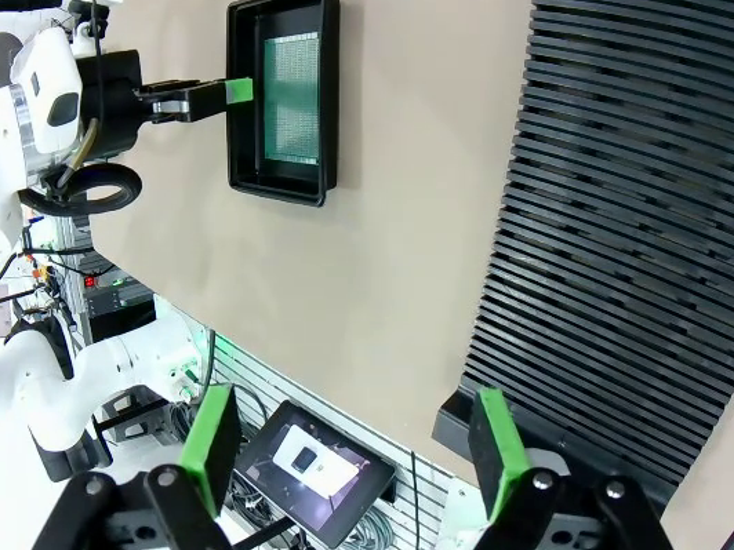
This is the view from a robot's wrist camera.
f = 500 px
Of the spot at (x=15, y=184) and the spot at (x=642, y=345), which one is farther from the camera? Reply in plain English.
Of the spot at (x=642, y=345) and the spot at (x=15, y=184), the one sitting further away is the spot at (x=15, y=184).
Compare the spot at (x=124, y=104) with the spot at (x=229, y=69): which one is closer to the camera? Reply in plain English.
Out of the spot at (x=124, y=104) and the spot at (x=229, y=69), closest to the camera is the spot at (x=124, y=104).
How far away does the spot at (x=639, y=352) sit from the point where this was shot? Roughly is fine. Reply in plain English.
The camera is separated from the spot at (x=639, y=352) by 10 inches.
Please tell me the depth of the spot at (x=523, y=102) as seen from the camera. Roughly is fine. Reply in plain English.
The spot at (x=523, y=102) is at a depth of 11 inches.
What's the camera's distance to the spot at (x=628, y=445)? Roughly is fine. Reply in plain English.
Looking through the camera, the spot at (x=628, y=445) is about 11 inches away.
Length of the straight line joining the spot at (x=523, y=102) and the spot at (x=229, y=69)? Roughly is fine. Reply in plain English.
Going straight from the spot at (x=523, y=102) to the spot at (x=229, y=69) covers 12 inches.
